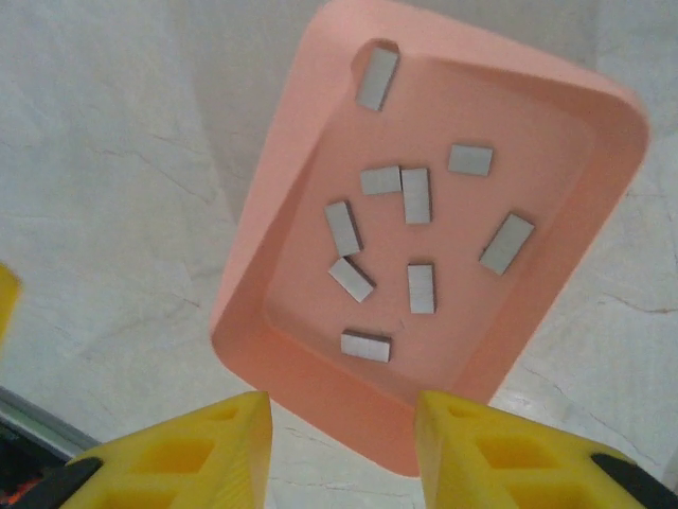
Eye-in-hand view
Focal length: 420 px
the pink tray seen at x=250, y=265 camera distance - 221 millimeters
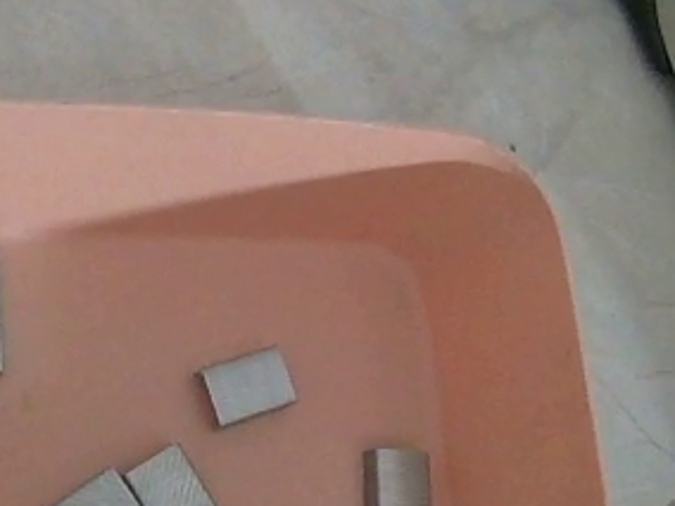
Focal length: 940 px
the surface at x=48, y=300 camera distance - 182 millimeters
